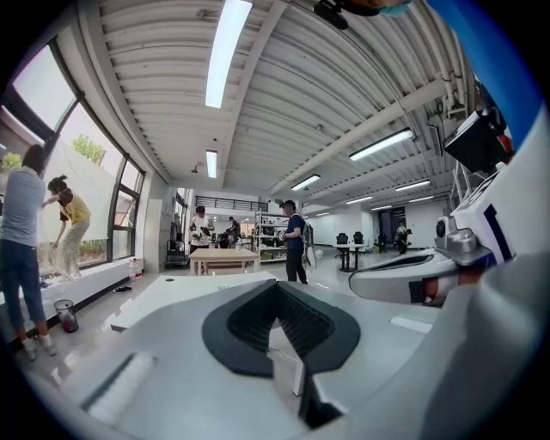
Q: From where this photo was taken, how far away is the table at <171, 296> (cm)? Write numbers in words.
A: Forty-seven centimetres
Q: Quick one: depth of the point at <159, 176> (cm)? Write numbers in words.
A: Three hundred four centimetres
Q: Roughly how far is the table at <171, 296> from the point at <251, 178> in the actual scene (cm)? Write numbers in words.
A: Four hundred ten centimetres
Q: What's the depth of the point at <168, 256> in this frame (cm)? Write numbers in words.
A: Three hundred four centimetres
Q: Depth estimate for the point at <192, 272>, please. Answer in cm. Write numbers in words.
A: One hundred fifty centimetres
